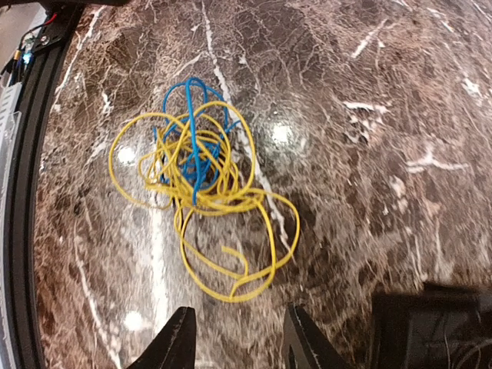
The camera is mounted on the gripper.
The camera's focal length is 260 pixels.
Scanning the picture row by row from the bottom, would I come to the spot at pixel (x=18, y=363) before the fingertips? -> yes
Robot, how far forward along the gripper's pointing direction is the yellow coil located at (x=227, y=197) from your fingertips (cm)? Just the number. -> 10.2
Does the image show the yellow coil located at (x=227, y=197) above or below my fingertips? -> above
